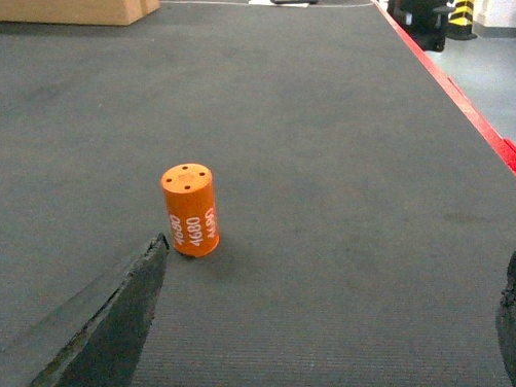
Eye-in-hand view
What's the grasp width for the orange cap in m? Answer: My estimate is 0.042 metres.
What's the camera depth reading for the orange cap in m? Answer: It's about 0.362 metres away.
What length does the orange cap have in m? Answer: Maybe 0.089 metres.
